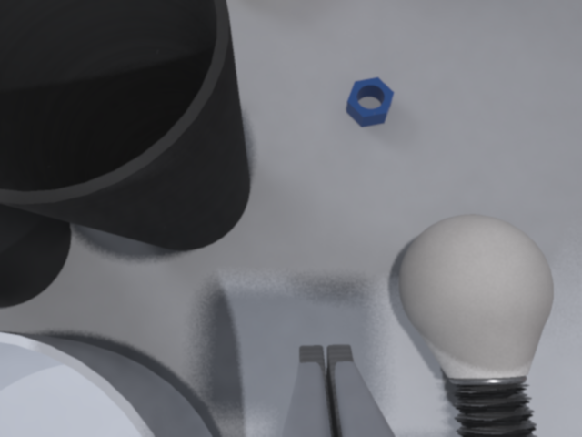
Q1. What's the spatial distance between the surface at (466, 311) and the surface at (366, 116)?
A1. 10.2 cm

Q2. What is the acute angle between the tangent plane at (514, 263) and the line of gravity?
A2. 74 degrees

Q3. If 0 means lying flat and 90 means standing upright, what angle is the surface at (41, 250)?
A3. 85 degrees

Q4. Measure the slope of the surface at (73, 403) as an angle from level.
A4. 0 degrees

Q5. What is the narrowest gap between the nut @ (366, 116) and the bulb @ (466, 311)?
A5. 6.0 cm

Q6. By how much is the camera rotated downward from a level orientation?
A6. 73 degrees

